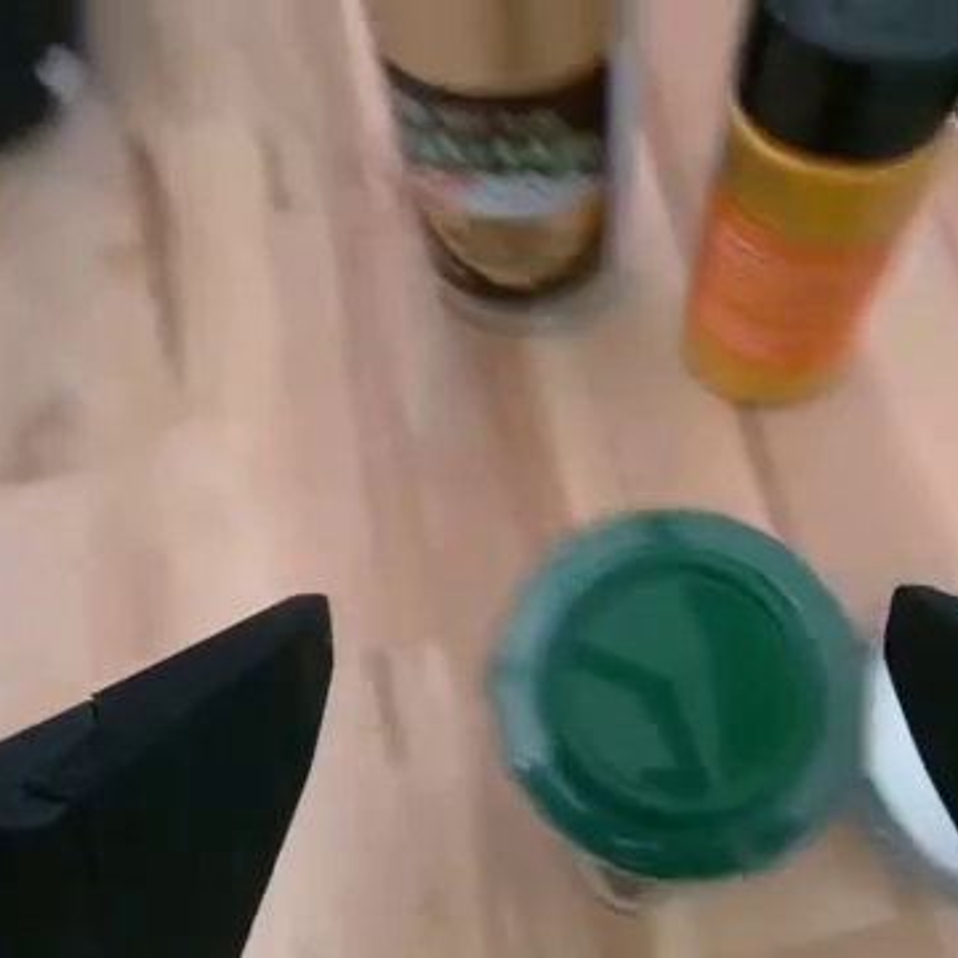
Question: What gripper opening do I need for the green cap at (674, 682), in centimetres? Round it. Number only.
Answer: 4

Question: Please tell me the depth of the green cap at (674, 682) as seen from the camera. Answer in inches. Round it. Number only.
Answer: 4

